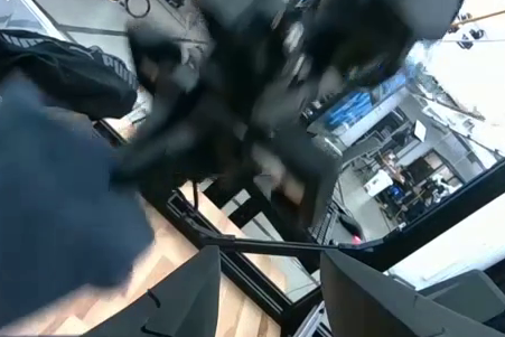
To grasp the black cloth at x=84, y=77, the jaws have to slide left.
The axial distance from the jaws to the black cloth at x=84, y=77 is 34 cm.
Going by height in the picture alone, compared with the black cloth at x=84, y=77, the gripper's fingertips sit lower.
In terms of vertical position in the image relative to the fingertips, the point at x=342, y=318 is further down.
